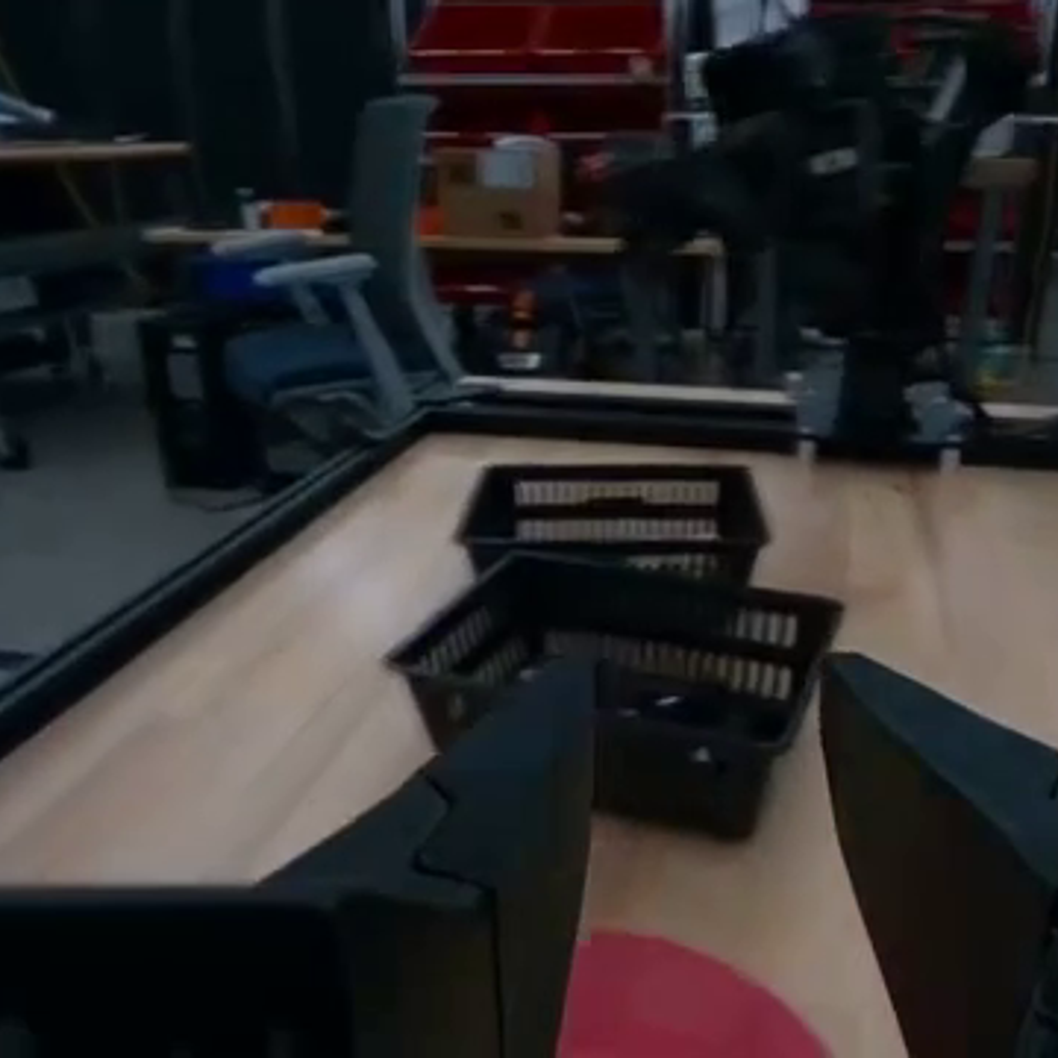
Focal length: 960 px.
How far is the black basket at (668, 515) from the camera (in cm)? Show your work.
Physical size ≈ 16.1 cm
Edge pixels: (469, 513), (766, 527)
Size in the image = sqrt((766 - 469)^2 + (527 - 513)^2) = 297 px
Depth = focal length * physical size / size in the image = 960 * 16.1 / 297 = 52.0 cm
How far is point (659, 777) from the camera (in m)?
0.337
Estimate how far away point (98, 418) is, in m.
3.638
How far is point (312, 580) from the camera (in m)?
0.549
